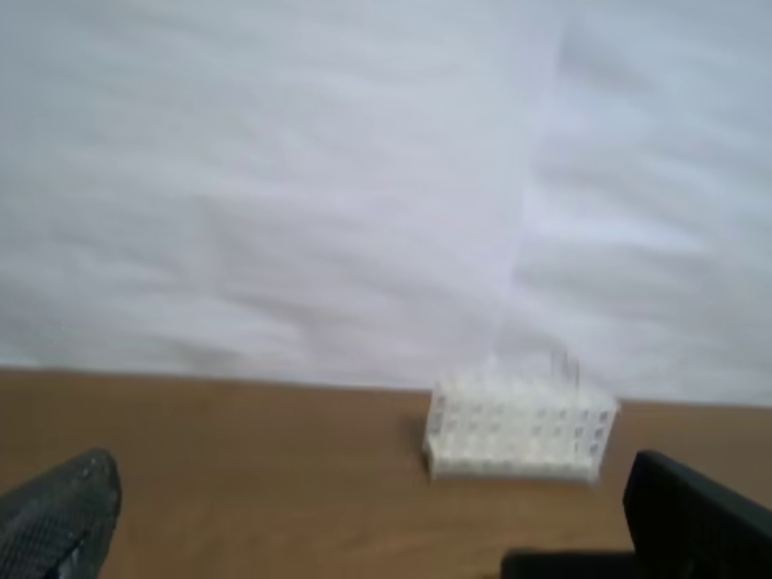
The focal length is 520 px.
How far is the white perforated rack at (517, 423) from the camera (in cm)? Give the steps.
True span ≈ 18.6 cm
Edge pixels: (430, 415), (614, 420)
Span in pixels = √((614 - 430)² + (420 - 415)²) = 184 px
Distance from the camera = focal length · true span / span in pixels = 520 · 18.6 / 184 = 52.6 cm
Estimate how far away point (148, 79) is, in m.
0.55
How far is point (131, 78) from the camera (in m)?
0.54
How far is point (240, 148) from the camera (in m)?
0.58
